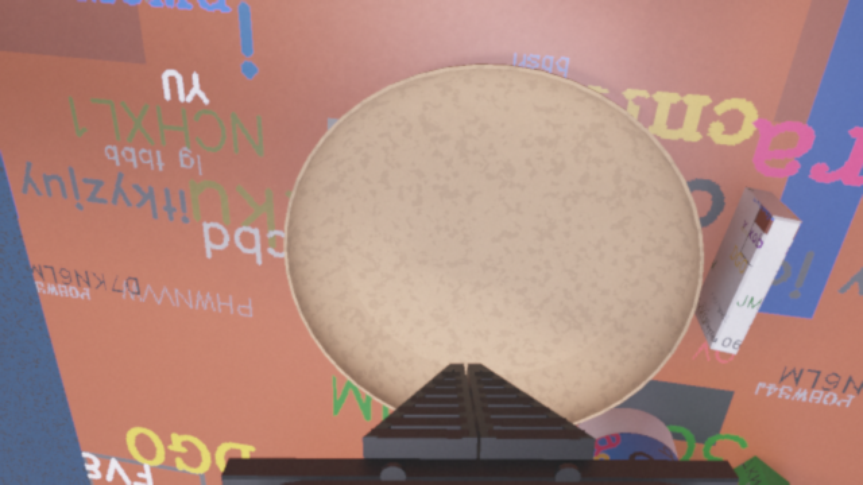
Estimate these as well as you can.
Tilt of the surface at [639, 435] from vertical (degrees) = 1
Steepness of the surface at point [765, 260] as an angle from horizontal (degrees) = 0
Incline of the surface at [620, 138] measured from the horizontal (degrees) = 38
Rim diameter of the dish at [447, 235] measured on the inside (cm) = 15
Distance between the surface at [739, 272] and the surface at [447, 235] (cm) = 10
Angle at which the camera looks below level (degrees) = 63
